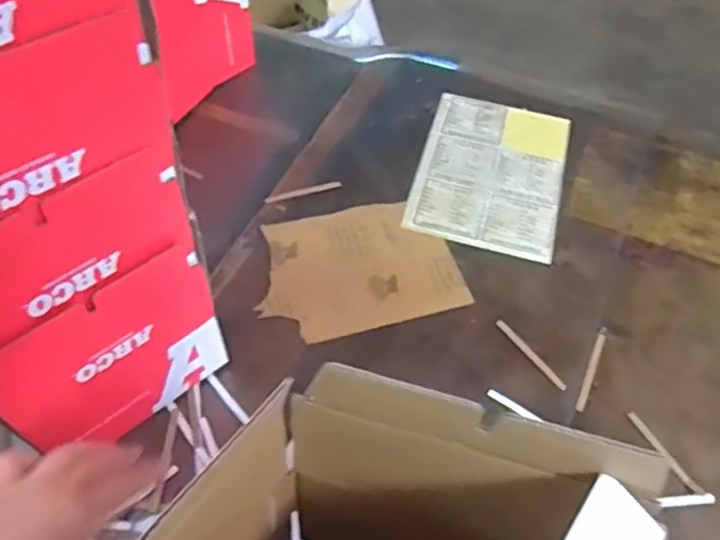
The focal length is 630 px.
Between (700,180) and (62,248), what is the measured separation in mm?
752

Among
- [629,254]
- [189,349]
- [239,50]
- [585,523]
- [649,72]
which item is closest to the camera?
[585,523]

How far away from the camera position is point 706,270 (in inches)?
28.97

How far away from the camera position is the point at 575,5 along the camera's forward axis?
8.210 ft

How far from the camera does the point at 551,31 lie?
2575mm

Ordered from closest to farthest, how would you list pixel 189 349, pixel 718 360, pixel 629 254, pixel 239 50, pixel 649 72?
1. pixel 189 349
2. pixel 718 360
3. pixel 629 254
4. pixel 239 50
5. pixel 649 72

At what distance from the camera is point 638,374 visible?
25.51 inches

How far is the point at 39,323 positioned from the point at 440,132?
578 millimetres

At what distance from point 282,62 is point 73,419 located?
0.589m

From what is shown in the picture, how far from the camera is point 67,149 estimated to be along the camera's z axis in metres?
0.347

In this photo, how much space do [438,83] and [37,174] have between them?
0.649 meters

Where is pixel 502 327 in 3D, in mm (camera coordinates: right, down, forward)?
(152, 62, 675)

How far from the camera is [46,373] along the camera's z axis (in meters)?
0.455

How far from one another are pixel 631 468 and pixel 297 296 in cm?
45.5

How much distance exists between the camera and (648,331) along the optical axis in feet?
2.240

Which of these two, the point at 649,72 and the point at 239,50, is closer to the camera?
the point at 239,50

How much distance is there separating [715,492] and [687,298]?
0.221m

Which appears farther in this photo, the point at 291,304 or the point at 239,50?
the point at 239,50

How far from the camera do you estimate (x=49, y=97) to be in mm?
317

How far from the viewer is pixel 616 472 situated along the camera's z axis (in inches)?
10.34

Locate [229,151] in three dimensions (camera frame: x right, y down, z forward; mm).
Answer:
(-168, -152, 814)

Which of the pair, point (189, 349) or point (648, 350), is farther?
point (648, 350)

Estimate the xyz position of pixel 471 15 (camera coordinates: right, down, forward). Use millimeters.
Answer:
(444, -1012, 2518)
